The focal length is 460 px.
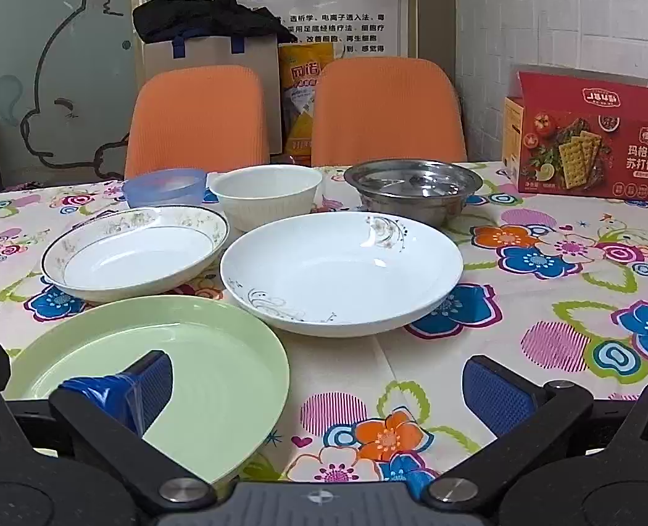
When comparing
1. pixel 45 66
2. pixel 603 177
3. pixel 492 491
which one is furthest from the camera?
pixel 45 66

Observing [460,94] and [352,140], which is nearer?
[352,140]

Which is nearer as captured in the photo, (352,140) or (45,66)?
(352,140)

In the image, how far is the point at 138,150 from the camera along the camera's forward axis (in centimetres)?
104.7

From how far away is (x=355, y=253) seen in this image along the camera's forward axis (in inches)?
15.71

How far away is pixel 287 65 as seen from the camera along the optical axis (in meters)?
1.357

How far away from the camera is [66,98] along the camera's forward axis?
1.474 meters

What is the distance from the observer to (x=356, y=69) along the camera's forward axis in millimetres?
1045

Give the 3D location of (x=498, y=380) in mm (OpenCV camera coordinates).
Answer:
(45, 31, 110)

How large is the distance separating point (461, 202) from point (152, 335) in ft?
1.023

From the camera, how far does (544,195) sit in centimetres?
54.2

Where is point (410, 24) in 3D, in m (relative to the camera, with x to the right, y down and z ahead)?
(0.292, -0.796, 1.381)

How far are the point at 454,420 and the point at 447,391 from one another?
0.024m

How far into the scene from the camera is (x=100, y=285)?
371 mm

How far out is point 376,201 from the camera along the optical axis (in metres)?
0.439

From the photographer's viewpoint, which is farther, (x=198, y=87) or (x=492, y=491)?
(x=198, y=87)

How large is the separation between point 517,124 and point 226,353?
1.523 ft

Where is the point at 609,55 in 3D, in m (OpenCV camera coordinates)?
(0.486, -0.346, 0.614)

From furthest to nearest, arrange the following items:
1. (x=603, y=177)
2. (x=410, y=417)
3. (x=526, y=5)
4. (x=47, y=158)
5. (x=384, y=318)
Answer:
(x=47, y=158)
(x=526, y=5)
(x=603, y=177)
(x=384, y=318)
(x=410, y=417)

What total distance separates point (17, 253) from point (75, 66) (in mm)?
1347

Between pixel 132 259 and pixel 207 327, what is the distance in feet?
0.500

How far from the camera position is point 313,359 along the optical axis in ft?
0.930

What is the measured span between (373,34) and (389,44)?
2.60 inches
